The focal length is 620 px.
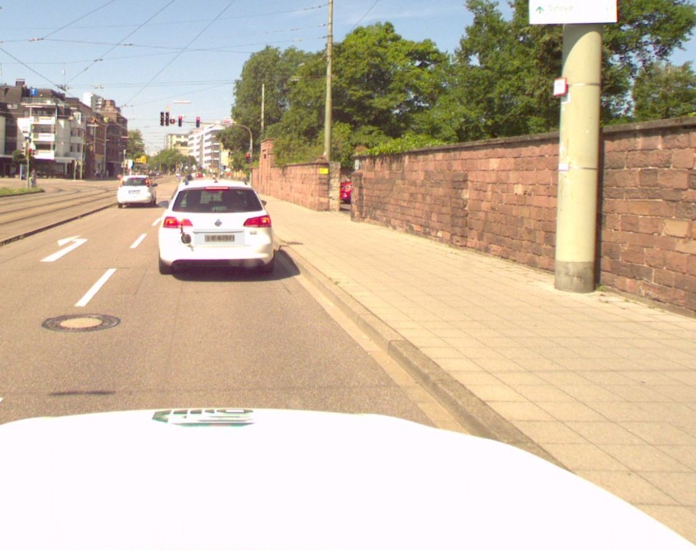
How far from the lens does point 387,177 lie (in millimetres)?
17021

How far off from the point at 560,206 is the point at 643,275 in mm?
1335

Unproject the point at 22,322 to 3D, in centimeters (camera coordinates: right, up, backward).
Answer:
(-337, -54, -603)

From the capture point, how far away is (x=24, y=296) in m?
7.34

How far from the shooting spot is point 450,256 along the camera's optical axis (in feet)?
36.5

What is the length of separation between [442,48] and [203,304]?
50330mm

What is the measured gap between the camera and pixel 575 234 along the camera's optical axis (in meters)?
9.04

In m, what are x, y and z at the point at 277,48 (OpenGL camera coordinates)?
(-6.97, 21.89, -59.22)

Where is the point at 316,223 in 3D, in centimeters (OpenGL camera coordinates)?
(-101, 144, -1803)

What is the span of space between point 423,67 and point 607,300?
48.8 meters

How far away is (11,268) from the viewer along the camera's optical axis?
939cm

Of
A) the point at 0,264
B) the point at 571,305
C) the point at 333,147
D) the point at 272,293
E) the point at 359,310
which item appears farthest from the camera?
the point at 333,147

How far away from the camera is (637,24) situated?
40.7 metres

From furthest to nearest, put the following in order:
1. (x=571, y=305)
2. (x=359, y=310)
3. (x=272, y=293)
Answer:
(x=272, y=293), (x=571, y=305), (x=359, y=310)

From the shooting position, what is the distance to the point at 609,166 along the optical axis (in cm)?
830

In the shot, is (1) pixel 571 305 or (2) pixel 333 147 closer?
(1) pixel 571 305

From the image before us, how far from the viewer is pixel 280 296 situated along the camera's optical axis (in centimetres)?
782

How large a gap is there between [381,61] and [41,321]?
45803 millimetres

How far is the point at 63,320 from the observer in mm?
6400

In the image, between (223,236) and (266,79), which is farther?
(266,79)

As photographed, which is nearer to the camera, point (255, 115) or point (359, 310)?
point (359, 310)

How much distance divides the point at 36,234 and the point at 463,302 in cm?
1200

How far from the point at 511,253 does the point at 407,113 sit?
145ft
